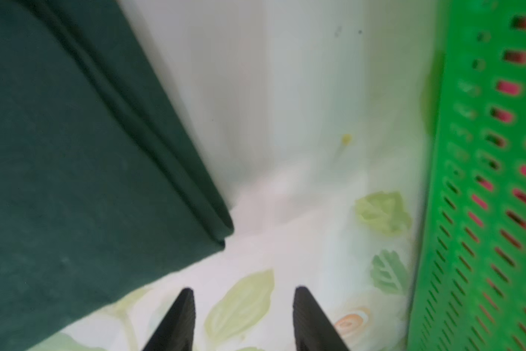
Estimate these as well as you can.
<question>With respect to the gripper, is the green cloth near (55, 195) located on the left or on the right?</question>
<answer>Left.</answer>
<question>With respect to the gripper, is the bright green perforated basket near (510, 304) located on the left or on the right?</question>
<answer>Right.</answer>
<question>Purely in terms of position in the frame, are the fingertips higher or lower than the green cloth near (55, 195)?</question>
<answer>Lower.</answer>
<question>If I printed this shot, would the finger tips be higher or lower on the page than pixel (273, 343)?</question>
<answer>Higher.</answer>
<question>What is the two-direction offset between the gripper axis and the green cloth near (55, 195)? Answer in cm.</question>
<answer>Left by 6.4cm, up by 3.8cm.</answer>
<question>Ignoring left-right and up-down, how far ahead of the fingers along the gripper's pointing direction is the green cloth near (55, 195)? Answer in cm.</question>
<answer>Approx. 0.7cm.</answer>
